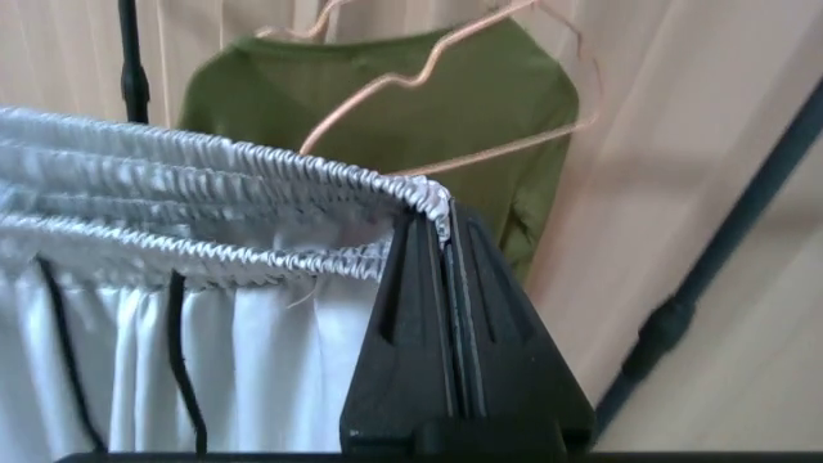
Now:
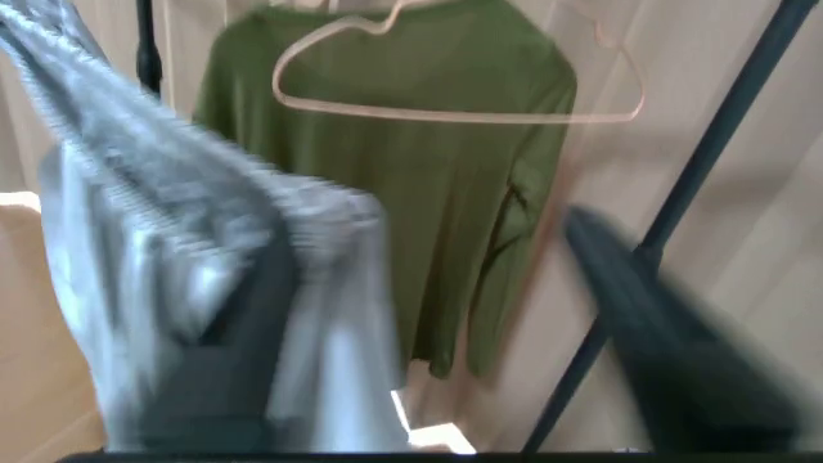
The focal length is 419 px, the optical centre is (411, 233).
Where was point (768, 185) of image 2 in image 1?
[801, 220]
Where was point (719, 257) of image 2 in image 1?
[745, 293]
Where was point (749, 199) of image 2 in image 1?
[779, 234]
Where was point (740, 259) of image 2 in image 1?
[768, 295]
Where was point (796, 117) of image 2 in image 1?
out of view
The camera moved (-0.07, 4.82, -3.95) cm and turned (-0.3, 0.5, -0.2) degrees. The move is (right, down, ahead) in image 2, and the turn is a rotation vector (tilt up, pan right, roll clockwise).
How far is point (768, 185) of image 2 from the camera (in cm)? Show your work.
In image 1: (801, 220)
Lens distortion: small
Without the rotation = (801, 220) rotated by (0.3, -0.5, 0.2) degrees = (794, 219)
Disparity in y = 219 - 185 = 34 px
Pixels from centre = 219 - 233 = -14 px
Depth = (focal length · move down - pixels from centre · move ahead) / disparity = (419 · 4.82 - (-14) · (-3.95)) / 34 = (2019.58 - 55.3) / 34 = 1964.28 / 34 = 57.8 cm
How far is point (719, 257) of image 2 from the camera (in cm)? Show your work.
In image 1: (745, 293)
Lens distortion: small
Without the rotation = (745, 293) rotated by (0.3, -0.5, 0.2) degrees = (739, 292)
Disparity in y = 292 - 257 = 35 px
Pixels from centre = 292 - 233 = 59 px
Depth = (focal length · move down - pixels from centre · move ahead) / disparity = (419 · 4.82 - 59 · (-3.95)) / 35 = (2019.58 - (-233.05)) / 35 = 2252.63 / 35 = 64.4 cm
